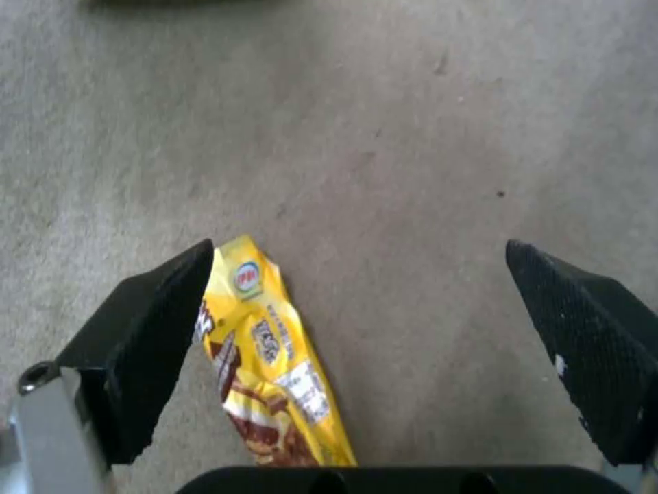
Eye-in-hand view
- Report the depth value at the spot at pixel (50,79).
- 0.293m
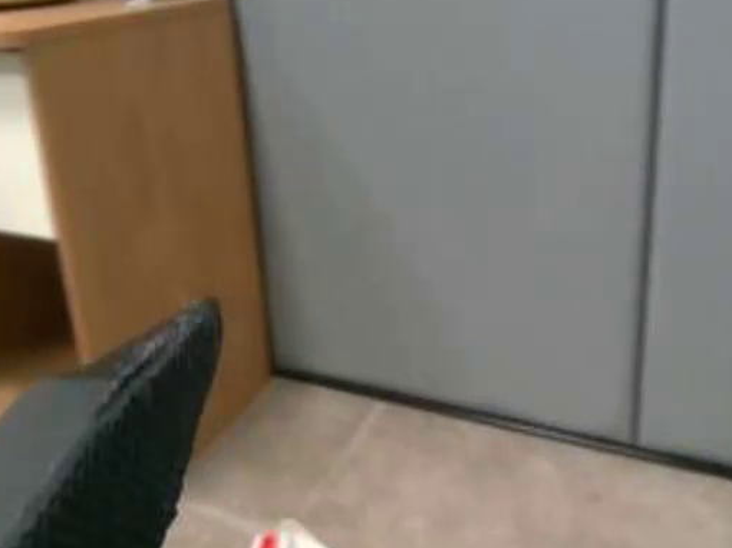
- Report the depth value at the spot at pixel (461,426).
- 0.981m
